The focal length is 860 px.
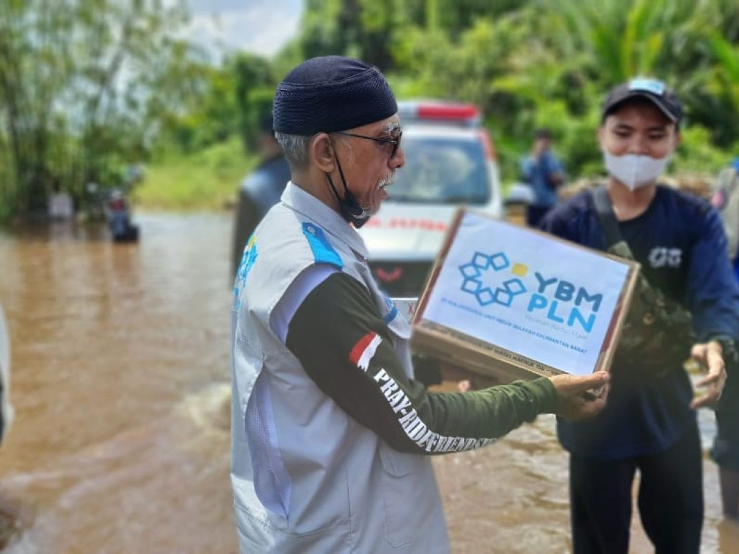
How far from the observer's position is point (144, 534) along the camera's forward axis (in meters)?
4.02

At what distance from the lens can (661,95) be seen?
2.60 metres

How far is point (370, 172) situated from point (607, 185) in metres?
1.32

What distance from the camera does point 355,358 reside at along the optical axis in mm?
1555

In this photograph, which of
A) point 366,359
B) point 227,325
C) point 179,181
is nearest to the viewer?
point 366,359

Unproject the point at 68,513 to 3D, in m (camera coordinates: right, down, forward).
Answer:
(-1.49, 1.17, 4.28)

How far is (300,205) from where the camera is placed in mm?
1744

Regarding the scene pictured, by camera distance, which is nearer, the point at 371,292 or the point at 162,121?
the point at 371,292

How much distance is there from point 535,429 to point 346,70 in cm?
391

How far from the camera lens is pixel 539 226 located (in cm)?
292

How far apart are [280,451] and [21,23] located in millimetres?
21614

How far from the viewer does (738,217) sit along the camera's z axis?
350 centimetres

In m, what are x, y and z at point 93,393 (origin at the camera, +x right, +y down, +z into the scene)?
(-1.99, 0.84, 6.26)

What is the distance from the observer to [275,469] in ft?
5.65

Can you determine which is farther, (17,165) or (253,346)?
(17,165)

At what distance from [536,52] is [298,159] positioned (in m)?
20.7

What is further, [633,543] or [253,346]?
[633,543]

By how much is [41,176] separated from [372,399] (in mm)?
22635

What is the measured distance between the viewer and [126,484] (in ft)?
15.1

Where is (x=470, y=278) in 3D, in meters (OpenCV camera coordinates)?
(0.24, 0.00, 2.04)

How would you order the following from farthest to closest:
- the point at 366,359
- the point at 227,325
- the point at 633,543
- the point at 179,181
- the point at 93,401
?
the point at 179,181
the point at 227,325
the point at 93,401
the point at 633,543
the point at 366,359

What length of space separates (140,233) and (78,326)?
10746 millimetres

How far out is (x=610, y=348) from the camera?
6.53 ft
